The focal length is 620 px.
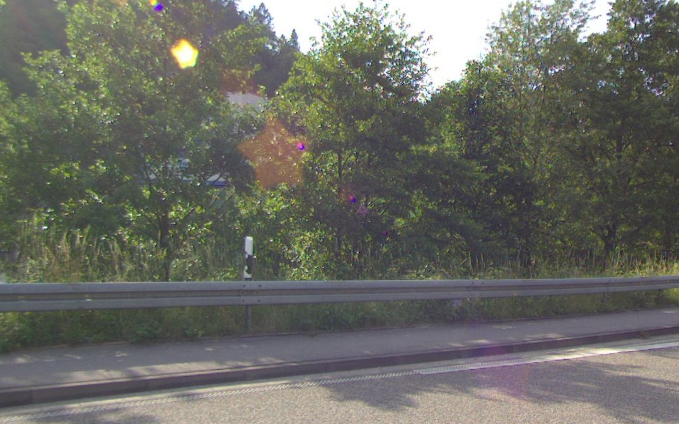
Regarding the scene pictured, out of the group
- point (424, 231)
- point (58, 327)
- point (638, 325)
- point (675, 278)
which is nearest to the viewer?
point (58, 327)

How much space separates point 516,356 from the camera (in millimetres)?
8044

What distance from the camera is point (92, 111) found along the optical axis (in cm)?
1164

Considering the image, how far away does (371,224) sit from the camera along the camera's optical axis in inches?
609

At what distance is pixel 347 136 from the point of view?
1366 cm

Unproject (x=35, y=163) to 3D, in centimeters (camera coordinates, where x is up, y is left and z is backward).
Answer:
(78, 523, -1155)

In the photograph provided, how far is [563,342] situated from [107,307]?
21.3 feet

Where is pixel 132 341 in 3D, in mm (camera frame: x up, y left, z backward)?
(-1510, 2467, -7725)

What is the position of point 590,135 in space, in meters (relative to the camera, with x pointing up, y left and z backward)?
(3.10, -10.56, -25.32)

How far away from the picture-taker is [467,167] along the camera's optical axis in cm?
1761

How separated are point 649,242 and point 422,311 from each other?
19.2 meters

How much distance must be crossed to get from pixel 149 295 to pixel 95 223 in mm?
3058

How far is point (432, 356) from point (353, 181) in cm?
628

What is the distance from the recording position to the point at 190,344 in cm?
760

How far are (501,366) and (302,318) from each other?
288cm

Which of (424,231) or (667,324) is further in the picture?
(424,231)

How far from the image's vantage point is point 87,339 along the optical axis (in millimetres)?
7636

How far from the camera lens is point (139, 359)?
6.92m

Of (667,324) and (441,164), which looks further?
(441,164)

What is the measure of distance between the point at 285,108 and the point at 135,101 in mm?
2922

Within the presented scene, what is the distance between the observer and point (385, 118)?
14.9m

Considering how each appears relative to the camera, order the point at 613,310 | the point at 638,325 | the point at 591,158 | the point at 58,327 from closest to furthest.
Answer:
the point at 58,327 → the point at 638,325 → the point at 613,310 → the point at 591,158
